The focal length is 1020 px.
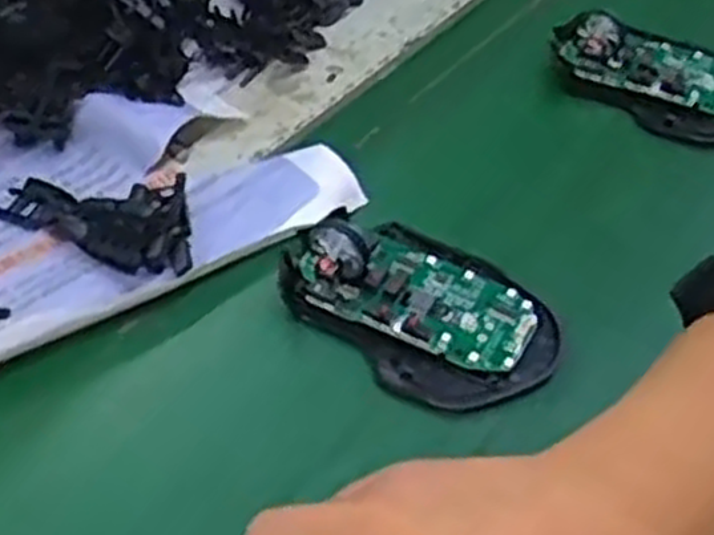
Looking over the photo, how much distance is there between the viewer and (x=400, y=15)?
56.3 cm

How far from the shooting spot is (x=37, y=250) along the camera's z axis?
0.44m

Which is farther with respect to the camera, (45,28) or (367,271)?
(45,28)

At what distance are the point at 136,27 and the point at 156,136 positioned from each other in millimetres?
71

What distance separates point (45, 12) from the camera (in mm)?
493

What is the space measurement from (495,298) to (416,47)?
0.618ft

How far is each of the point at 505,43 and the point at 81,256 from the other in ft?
0.84

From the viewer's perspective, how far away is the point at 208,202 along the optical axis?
0.46 m

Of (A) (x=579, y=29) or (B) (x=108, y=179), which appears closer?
(B) (x=108, y=179)

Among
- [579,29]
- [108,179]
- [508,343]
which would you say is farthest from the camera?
[579,29]

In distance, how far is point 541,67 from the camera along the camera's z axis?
1.751 feet

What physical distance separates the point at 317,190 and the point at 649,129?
0.18 m

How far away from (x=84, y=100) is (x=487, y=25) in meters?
0.23

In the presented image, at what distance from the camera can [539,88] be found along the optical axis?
20.83 inches

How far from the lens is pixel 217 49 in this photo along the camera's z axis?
0.53 meters

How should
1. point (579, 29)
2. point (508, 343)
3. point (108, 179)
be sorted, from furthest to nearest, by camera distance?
point (579, 29)
point (108, 179)
point (508, 343)

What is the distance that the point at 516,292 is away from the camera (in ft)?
1.38

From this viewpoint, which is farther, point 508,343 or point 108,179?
point 108,179

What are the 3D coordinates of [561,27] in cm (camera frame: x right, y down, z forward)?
(10.8, -12.8, 53.6)

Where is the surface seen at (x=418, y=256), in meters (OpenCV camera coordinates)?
(0.026, -0.005, 0.431)

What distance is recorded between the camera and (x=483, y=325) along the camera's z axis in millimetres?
408

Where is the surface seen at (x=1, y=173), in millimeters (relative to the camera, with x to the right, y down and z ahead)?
(-165, -44, 476)

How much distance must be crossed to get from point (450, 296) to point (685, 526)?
154mm
